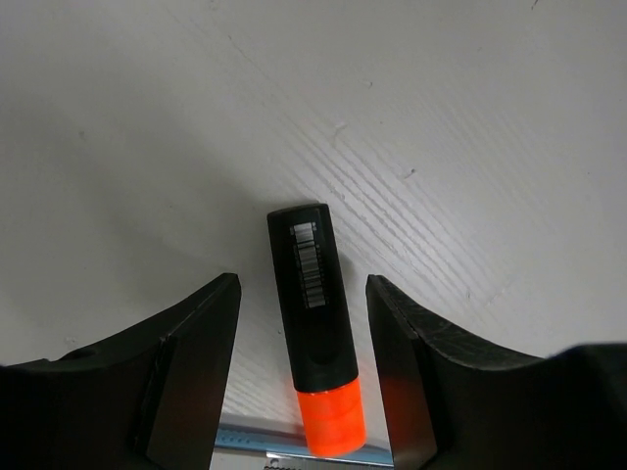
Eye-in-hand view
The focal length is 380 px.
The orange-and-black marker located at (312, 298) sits 9 mm from the gripper's fingertips.
